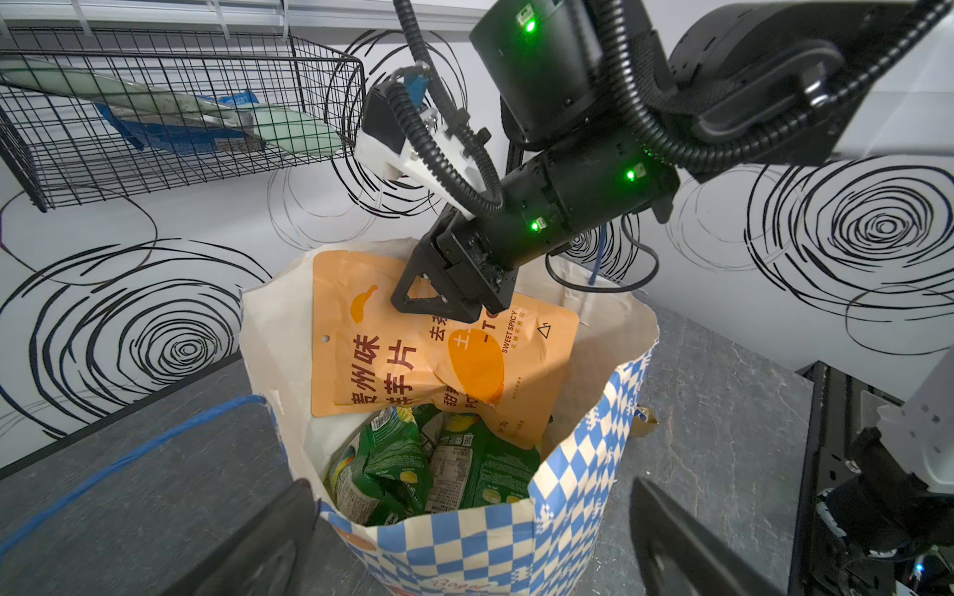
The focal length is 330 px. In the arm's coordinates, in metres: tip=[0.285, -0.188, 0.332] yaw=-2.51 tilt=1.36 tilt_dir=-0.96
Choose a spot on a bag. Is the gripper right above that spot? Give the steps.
Bag: pixel (518, 547)
Going straight down, the gripper lands: below the image
Gap right in the image ~ 0.028 m
Gap up in the image ~ 0.015 m
Image right, in the arm's axes = (cos(yaw), sin(yaw)) = (cos(-2.51), sin(-2.51)) = (-0.807, -0.590)
Image up, in the arm's axes = (-sin(yaw), cos(yaw)) = (0.590, -0.807)
Move = gap right * image right + gap up * image up = 0.028 * (-0.807, -0.590) + 0.015 * (0.590, -0.807) = (-0.014, -0.029) m
Goal = tip + move = (0.285, -0.188) + (-0.014, -0.029) = (0.271, -0.217) m
Length of the move = sqrt((-0.014)**2 + (-0.029)**2) = 0.032 m
Lined up (within 0.02 m)? 0.032 >= 0.02, so no
